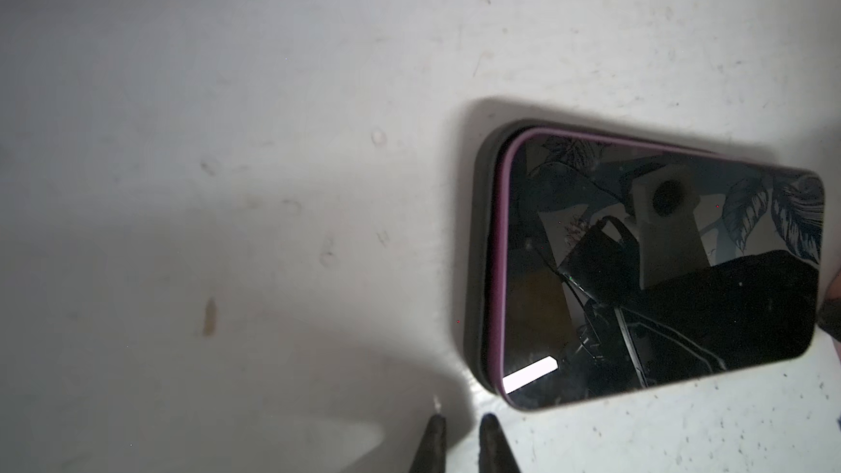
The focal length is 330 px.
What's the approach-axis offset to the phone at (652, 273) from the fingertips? approx. 26 millimetres
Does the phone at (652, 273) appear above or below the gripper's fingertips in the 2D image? above
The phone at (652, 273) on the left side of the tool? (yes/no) no
